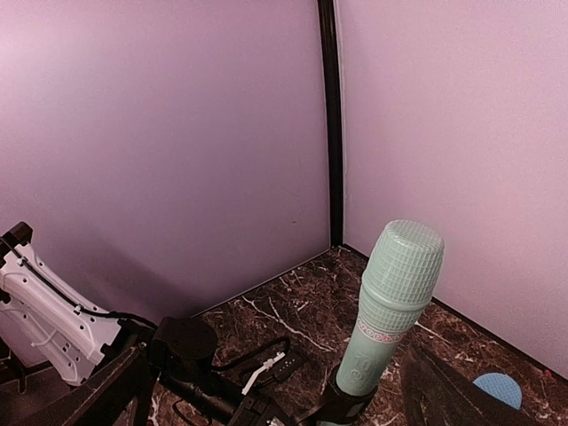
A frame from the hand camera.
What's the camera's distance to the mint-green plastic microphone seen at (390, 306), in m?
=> 0.161 m
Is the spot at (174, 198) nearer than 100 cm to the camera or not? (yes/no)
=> Yes
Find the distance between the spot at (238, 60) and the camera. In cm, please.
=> 60.7 cm
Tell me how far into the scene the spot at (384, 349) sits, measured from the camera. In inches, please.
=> 7.0 in
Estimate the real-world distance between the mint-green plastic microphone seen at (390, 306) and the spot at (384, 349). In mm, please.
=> 39 mm
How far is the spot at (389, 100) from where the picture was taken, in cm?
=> 63.7 cm
